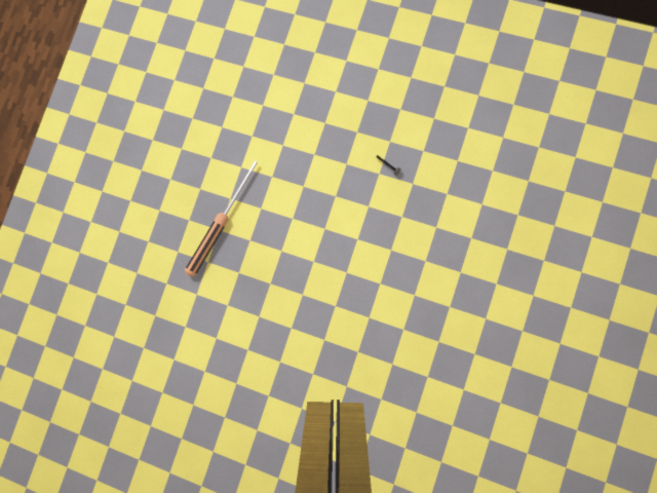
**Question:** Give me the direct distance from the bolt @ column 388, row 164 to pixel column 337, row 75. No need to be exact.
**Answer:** 10 cm

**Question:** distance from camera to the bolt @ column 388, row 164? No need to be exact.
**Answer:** 40 cm

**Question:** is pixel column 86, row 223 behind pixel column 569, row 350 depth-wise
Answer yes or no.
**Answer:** yes

